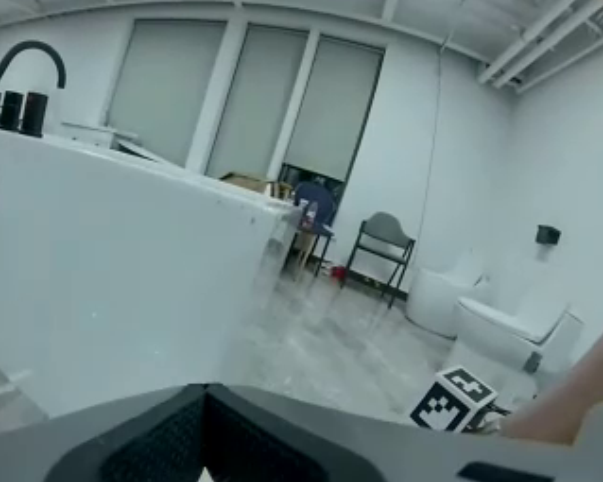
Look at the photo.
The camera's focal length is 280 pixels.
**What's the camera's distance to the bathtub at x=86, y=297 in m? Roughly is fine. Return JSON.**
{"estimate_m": 0.3}

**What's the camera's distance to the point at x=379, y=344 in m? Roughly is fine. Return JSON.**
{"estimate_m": 1.8}

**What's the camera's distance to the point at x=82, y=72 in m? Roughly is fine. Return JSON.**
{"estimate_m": 3.1}

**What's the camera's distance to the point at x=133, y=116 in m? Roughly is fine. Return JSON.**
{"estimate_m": 3.3}

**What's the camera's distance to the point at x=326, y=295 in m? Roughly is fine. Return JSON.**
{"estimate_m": 2.3}

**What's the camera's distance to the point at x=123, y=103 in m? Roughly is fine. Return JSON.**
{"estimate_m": 3.3}

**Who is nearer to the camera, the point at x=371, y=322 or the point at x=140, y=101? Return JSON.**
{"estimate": "point at x=371, y=322"}

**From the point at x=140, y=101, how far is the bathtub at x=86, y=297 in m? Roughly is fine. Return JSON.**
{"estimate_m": 4.0}

